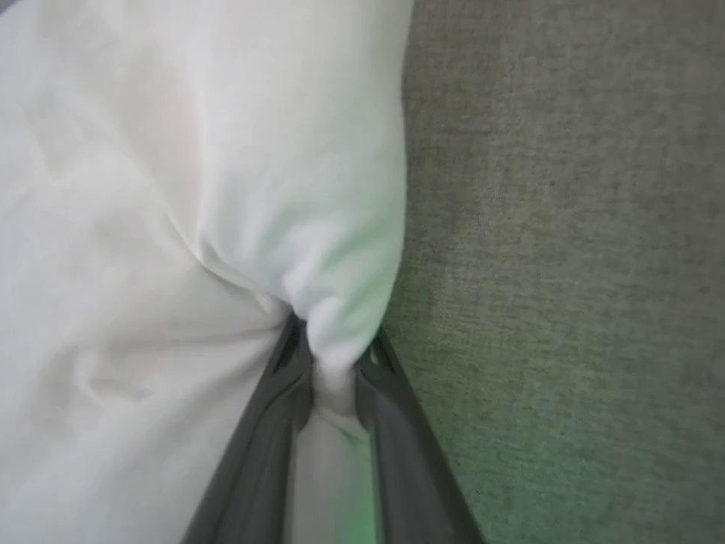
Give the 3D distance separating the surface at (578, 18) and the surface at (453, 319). 0.079 metres
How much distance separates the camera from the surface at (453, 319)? 0.095 metres
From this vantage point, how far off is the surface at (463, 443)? 0.092 metres
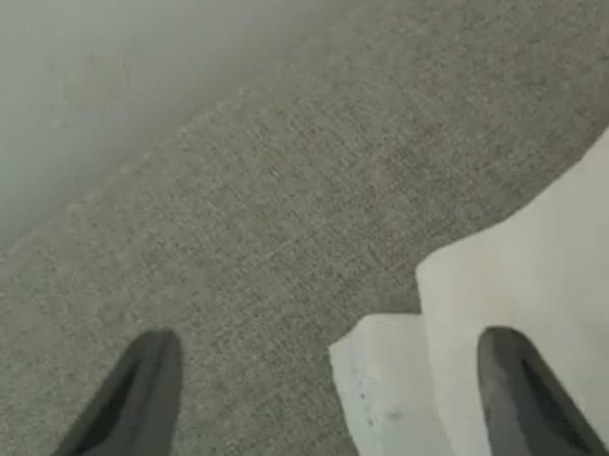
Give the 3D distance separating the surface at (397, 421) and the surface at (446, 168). 0.065 metres
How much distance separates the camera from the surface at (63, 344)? 0.190 metres
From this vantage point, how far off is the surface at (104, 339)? 0.186 metres
